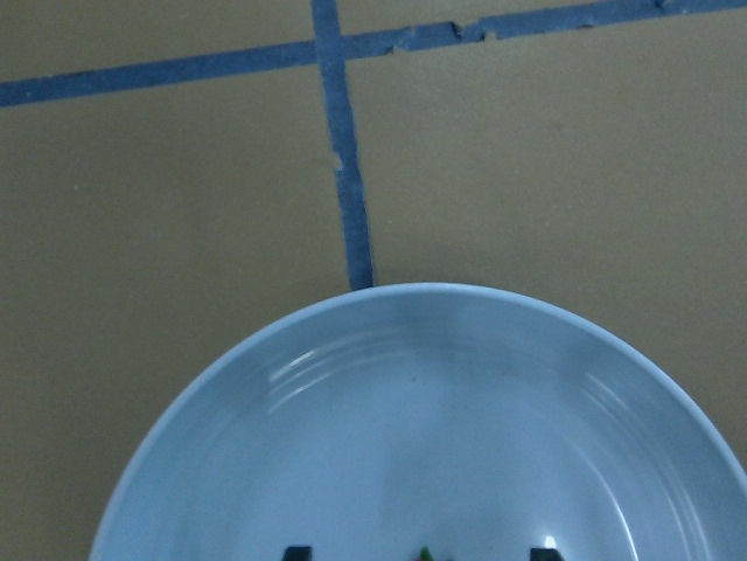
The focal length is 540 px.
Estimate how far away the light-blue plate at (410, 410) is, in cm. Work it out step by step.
Physical size ~ 17.9 cm
Edge pixels: (158, 422), (710, 422)
Size in pixels = 710 - 158 = 552 px
Distance = focal length * physical size / size in pixels = 540 * 17.9 / 552 = 17.5 cm
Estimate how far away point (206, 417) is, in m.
0.174
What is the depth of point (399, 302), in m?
0.177
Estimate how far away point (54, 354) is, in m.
0.187
